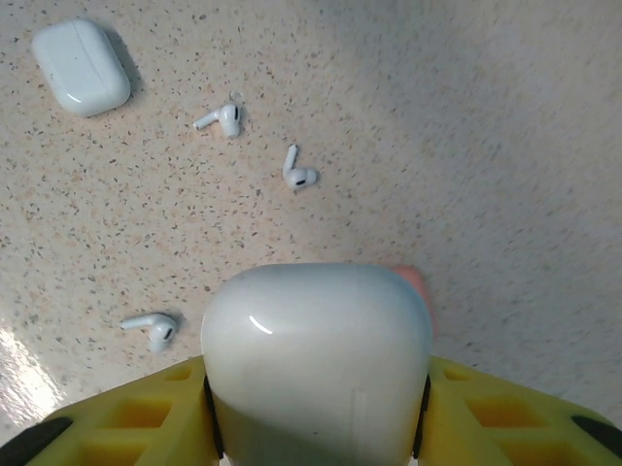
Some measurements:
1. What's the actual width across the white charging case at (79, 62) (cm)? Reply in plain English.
Measured across, the white charging case at (79, 62) comes to 4.3 cm.
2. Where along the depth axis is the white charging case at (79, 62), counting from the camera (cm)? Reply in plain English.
The range from the camera to the white charging case at (79, 62) is 23.3 cm.
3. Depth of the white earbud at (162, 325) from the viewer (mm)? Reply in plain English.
The range from the camera to the white earbud at (162, 325) is 229 mm.
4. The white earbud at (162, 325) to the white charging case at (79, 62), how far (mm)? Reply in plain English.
The distance from the white earbud at (162, 325) to the white charging case at (79, 62) is 171 mm.
